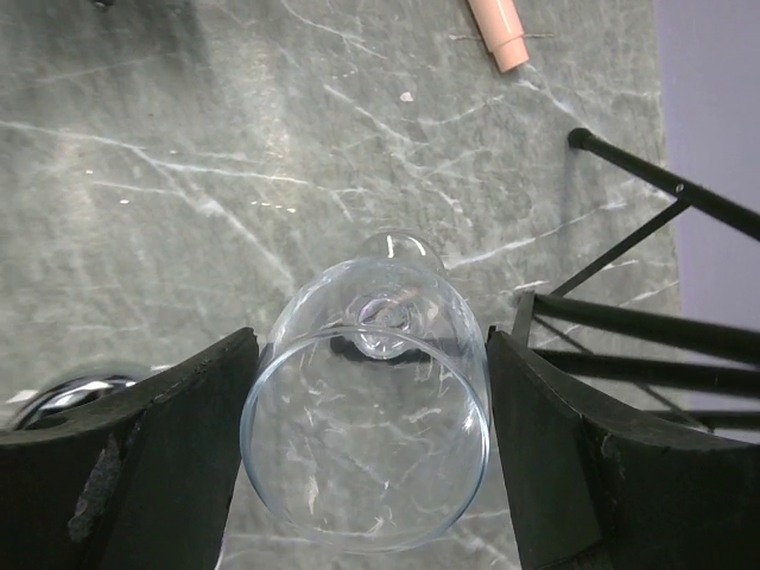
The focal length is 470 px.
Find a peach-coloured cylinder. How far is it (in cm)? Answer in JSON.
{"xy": [511, 48], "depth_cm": 38.5}
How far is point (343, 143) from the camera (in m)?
0.377
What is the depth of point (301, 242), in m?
0.373
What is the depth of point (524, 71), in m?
0.419
